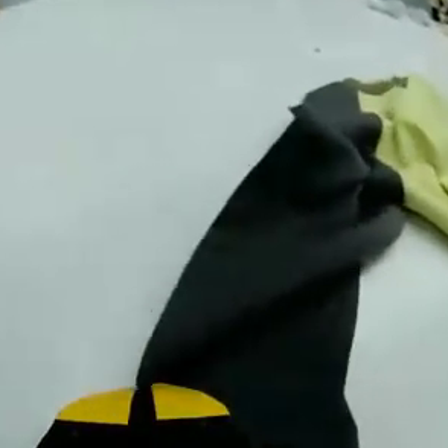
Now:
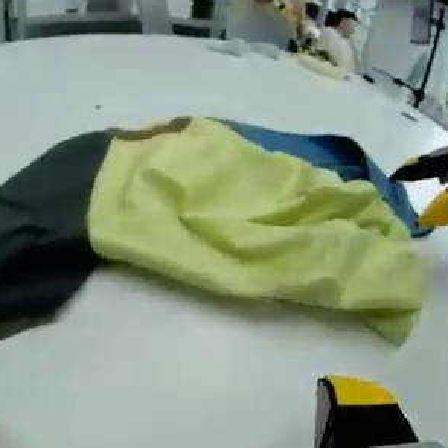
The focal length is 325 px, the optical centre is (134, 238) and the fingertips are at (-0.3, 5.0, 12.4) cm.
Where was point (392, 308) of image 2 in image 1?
out of view
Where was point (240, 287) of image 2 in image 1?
out of view
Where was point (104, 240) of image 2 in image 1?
[415, 193]
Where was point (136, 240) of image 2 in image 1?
[434, 198]
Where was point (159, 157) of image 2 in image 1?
[411, 116]
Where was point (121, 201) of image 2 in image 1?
[396, 156]
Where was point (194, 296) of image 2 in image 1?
out of view
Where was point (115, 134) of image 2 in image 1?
[357, 87]
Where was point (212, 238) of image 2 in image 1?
out of view
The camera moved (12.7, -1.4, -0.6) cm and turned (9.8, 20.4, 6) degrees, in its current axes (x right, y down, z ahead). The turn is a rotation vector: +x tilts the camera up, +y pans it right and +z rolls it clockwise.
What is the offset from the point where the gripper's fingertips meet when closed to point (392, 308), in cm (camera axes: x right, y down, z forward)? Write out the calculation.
Same point in image 1: out of view, so can't triangulate
Depth ≈ 17.2 cm
Right of the camera ≈ 18.3 cm
Down from the camera ≈ 5.0 cm
Offset = (right, down, depth) − fingertips = (18.3, 5.0, 17.2) − (-0.3, 5.0, 12.4) = (18.6, 0.0, 4.8) cm
Between the fingers? no
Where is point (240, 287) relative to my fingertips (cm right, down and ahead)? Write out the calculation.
Same point in image 1: out of view, so can't triangulate
Depth ≈ 19.1 cm
Right of the camera ≈ 6.5 cm
Down from the camera ≈ 3.0 cm
Offset = (right, down, depth) − fingertips = (6.5, 3.0, 19.1) − (-0.3, 5.0, 12.4) = (6.8, -2.0, 6.7) cm
Between the fingers? no
